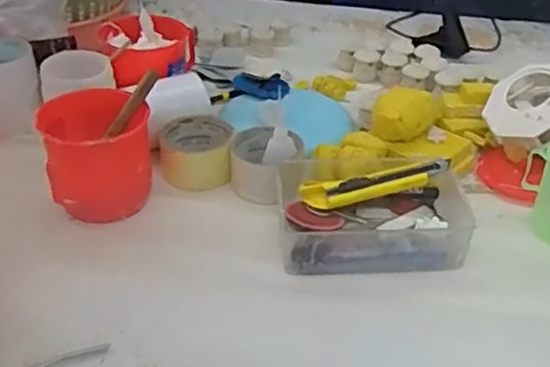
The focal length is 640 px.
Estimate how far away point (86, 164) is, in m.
0.665
